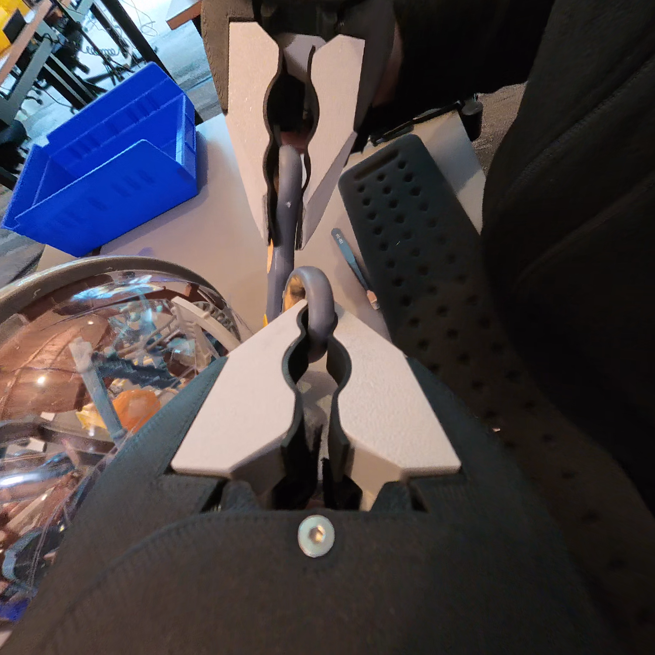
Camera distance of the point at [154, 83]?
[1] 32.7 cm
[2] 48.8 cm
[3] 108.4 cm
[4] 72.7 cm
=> [2] 48.8 cm
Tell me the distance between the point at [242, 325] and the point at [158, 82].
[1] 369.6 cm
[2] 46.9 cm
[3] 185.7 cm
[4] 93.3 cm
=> [2] 46.9 cm
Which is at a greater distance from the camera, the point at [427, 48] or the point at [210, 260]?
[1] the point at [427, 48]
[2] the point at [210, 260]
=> [2] the point at [210, 260]
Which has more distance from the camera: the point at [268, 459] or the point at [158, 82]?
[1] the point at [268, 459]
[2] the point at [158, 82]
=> [2] the point at [158, 82]
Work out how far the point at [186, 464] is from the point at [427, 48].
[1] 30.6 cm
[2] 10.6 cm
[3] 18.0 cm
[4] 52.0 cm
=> [1] 30.6 cm
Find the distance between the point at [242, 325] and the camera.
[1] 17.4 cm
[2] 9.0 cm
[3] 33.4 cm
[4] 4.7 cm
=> [3] 33.4 cm
